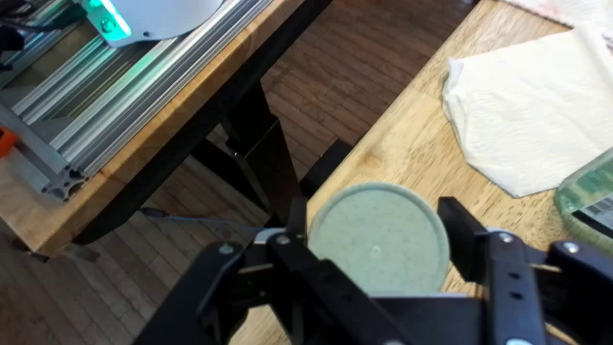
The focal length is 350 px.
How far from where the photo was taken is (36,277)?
4.217ft

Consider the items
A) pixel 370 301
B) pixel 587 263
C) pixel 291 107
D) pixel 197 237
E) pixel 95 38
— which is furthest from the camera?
pixel 291 107

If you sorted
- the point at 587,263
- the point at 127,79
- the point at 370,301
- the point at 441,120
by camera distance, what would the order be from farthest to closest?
the point at 127,79
the point at 441,120
the point at 587,263
the point at 370,301

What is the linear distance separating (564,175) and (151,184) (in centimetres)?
43.2

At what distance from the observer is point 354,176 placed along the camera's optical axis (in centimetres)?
30.4

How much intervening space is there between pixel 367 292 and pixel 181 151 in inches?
14.89

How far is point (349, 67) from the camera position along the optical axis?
1503mm

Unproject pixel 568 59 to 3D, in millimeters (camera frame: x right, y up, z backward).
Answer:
(245, 110, -333)

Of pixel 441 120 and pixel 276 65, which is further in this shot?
pixel 276 65

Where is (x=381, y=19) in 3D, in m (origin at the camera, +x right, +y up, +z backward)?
(0.324, 0.700, -1.579)

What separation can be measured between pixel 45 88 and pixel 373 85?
1.25 meters

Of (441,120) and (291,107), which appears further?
(291,107)

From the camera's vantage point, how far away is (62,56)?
407 mm

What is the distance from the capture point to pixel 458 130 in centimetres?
31.0

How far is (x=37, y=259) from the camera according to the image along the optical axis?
51.73 inches

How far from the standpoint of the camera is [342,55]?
1528 millimetres

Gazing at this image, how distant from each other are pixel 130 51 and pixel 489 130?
38.3 cm

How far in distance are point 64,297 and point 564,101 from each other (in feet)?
5.00

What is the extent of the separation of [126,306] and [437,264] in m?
1.35

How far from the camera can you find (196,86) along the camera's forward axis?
40.8 cm

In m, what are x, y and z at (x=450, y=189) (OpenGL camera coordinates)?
(0.116, -0.012, -0.290)

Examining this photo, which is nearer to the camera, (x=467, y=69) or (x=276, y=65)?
(x=467, y=69)

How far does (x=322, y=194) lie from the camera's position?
0.30 m
